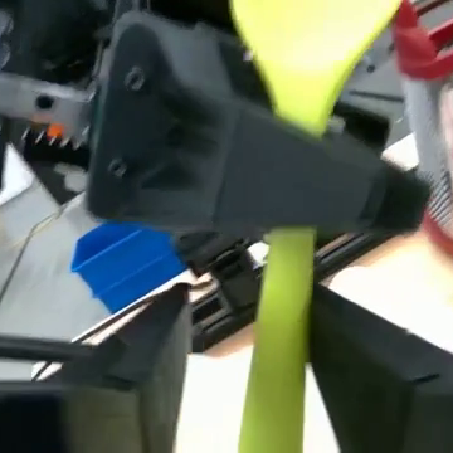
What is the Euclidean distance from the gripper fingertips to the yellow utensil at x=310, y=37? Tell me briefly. From the fingertips, the distance to the yellow utensil at x=310, y=37 comes to 66 millimeters.
